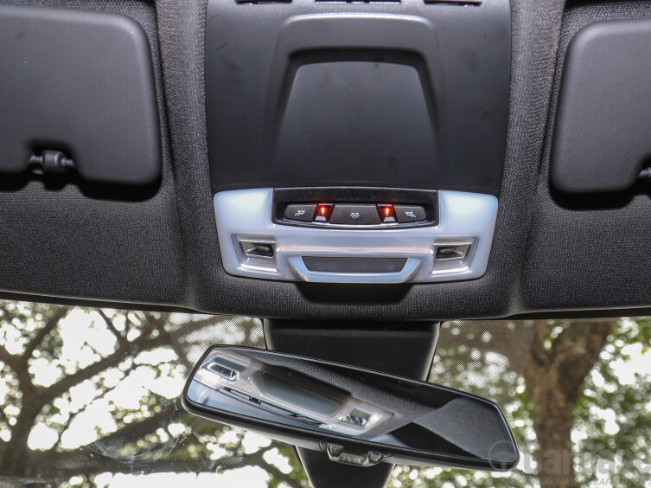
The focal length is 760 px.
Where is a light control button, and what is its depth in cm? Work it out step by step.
Position in the image: (355, 215)
Edge pixels: (330, 215), (380, 217)
Size in the image = √((380 - 330)² + (217 - 215)²) = 50 px
Actual size ≈ 3.4 cm
Distance from the camera = focal length × actual size / size in the image = 760 × 3.4 / 50 = 51.7 cm
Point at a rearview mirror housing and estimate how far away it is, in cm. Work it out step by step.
Position in the image: (350, 410)
Edge pixels: (189, 379), (516, 446)
Size in the image = √((516 - 189)² + (446 - 379)²) = 334 px
Actual size ≈ 23.7 cm
Distance from the camera = focal length × actual size / size in the image = 760 × 23.7 / 334 = 53.9 cm
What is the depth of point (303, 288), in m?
0.549
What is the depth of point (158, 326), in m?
0.635
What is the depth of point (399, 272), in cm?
53.2
